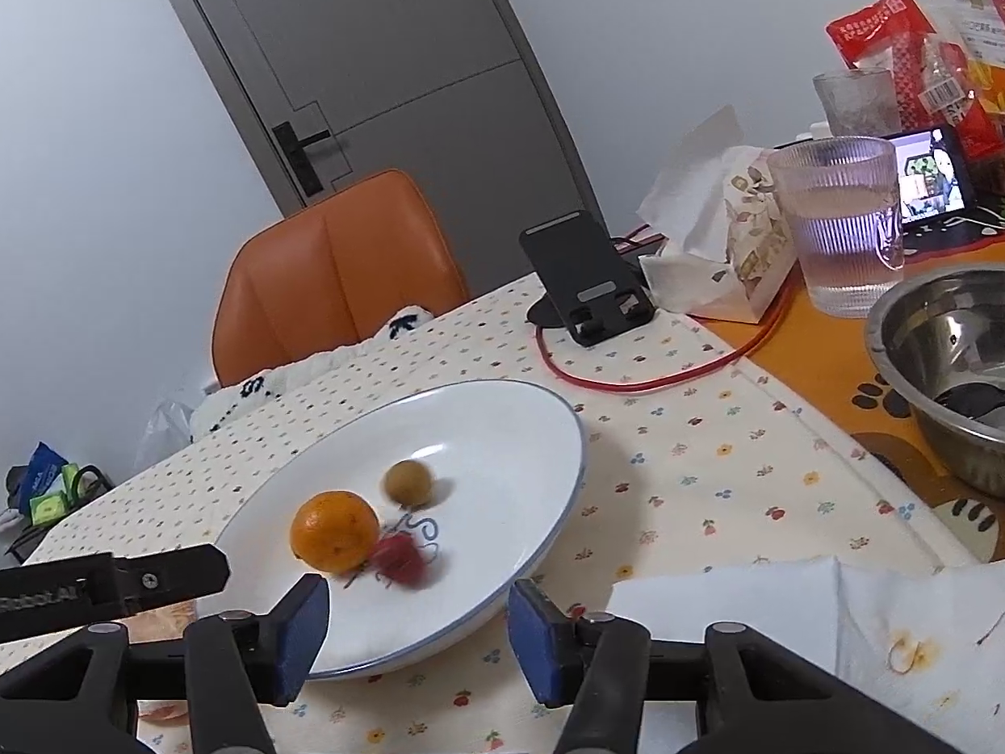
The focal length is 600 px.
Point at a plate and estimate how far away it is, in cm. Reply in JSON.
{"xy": [503, 449], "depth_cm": 31.6}
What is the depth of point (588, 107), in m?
1.406
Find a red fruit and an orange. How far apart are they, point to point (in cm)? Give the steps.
Red fruit: pixel (395, 555), depth ≈ 27.7 cm
Orange: pixel (332, 529), depth ≈ 28.7 cm
Difference in the image plane ≈ 3.2 cm
Depth difference = 28.7 - 27.7 = 1.0 cm
Straight-line distance = √(difference in the image plane² + depth difference²) = √(3.2² + 1.0²) = 3.4 cm
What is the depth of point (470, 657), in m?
0.230
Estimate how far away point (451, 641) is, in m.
0.206
